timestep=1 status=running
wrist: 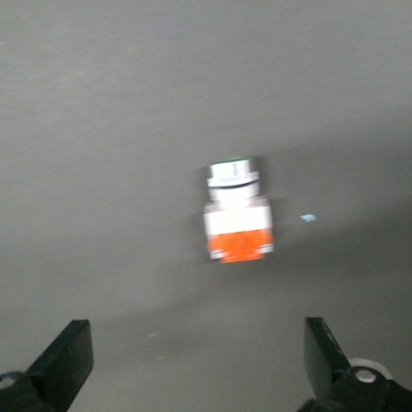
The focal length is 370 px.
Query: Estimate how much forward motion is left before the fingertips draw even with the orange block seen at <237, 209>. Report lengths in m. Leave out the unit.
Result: 0.068
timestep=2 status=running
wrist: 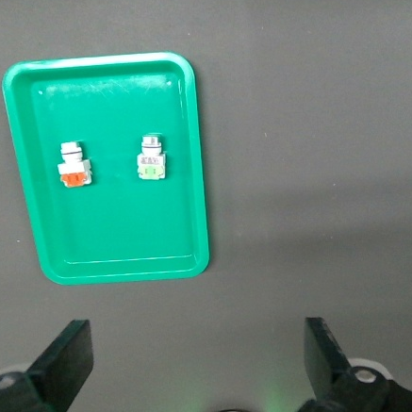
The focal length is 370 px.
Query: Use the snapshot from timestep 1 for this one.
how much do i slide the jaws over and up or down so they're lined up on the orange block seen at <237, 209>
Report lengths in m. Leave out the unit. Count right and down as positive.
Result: [0.020, -0.053]
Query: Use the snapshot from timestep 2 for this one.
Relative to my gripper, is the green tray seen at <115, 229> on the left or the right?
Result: left
